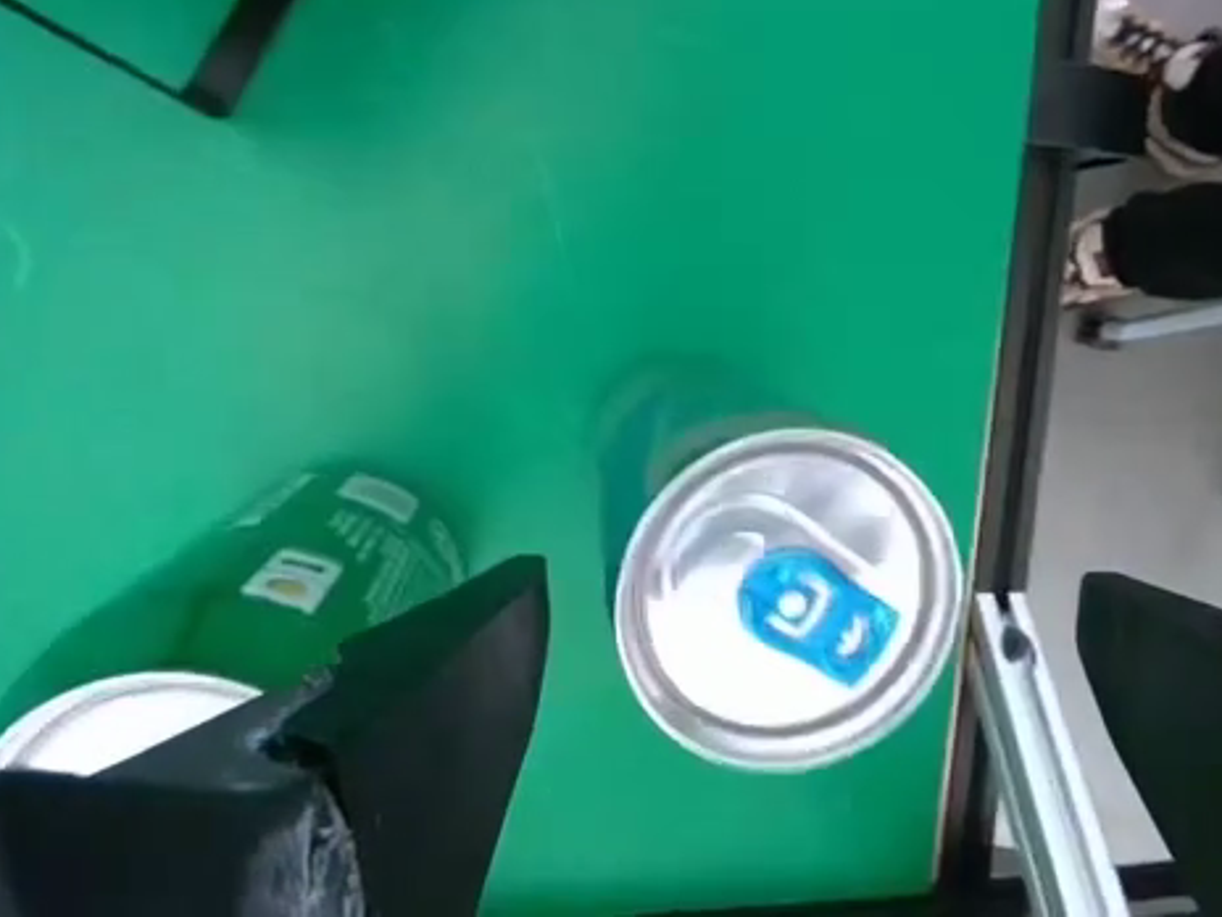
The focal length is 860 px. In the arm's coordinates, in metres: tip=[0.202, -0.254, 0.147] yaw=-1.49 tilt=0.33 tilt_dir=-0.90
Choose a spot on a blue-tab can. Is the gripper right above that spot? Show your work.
Blue-tab can: pixel (786, 625)
Where the gripper would land: (796, 589)
Gap right in the image ≈ -0.001 m
Gap up in the image ≈ -0.005 m
Image right, in the arm's axes = (cos(yaw), sin(yaw)) = (cos(-1.49), sin(-1.49)) = (0.081, -0.997)
Image up, in the arm's axes = (-sin(yaw), cos(yaw)) = (0.997, 0.081)
Move = gap right × image right + gap up × image up = -0.001 × (0.081, -0.997) + (-0.005) × (0.997, 0.081) = (-0.005, 0.001) m
Goal = tip + move = (0.202, -0.254) + (-0.005, 0.001) = (0.197, -0.253) m
Length of the move = √((-0.005)² + 0.001²) = 0.005 m
Lined up (within 0.02 m)? 0.005 < 0.02, so yes
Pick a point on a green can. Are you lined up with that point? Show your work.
Green can: pixel (301, 562)
Where the gripper would land: (796, 589)
Gap right in the image ≈ -0.072 m
Gap up in the image ≈ -0.007 m, after correcting for the viewing angle (in raw pixels, the point is above the landing spot)
Image right, in the arm's axes = (cos(yaw), sin(yaw)) = (cos(-1.49), sin(-1.49)) = (0.081, -0.997)
Image up, in the arm's axes = (-sin(yaw), cos(yaw)) = (0.997, 0.081)
Move = gap right × image right + gap up × image up = -0.072 × (0.081, -0.997) + (-0.007) × (0.997, 0.081) = (-0.013, 0.071) m
Goal = tip + move = (0.202, -0.254) + (-0.013, 0.071) = (0.189, -0.183) m
Length of the move = √((-0.013)² + 0.071²) = 0.072 m
Lined up (within 0.02 m)? 0.072 ≥ 0.02, so no
